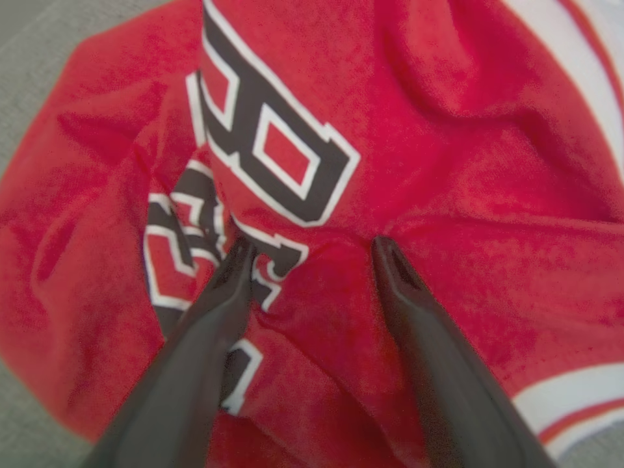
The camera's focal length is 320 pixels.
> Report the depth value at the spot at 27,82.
114 millimeters, roughly.
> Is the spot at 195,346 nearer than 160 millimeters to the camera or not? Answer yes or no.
Yes.
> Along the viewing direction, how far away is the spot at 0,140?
About 110 millimeters from the camera.
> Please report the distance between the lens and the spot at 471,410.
Roughly 56 millimeters.
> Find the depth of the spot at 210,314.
It's 75 millimeters away.
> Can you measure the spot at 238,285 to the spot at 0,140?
Just about 105 millimeters.
